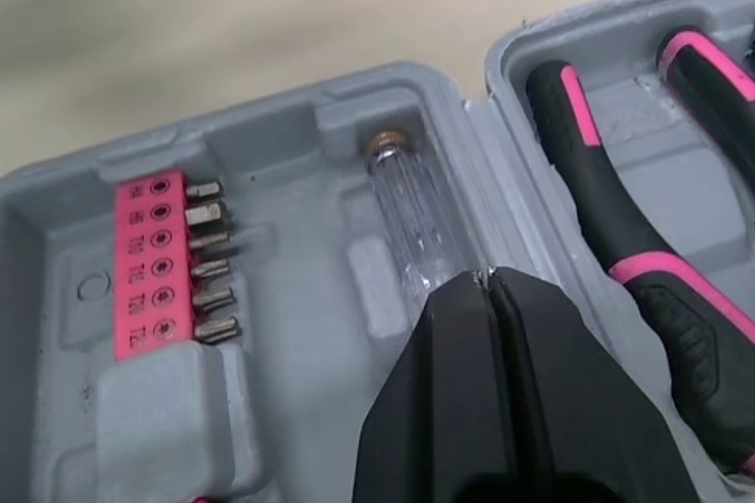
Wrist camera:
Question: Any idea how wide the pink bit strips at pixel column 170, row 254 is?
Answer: 0.7 inches

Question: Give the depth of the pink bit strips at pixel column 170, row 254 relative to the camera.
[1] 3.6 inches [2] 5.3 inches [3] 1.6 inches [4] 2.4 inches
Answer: 2

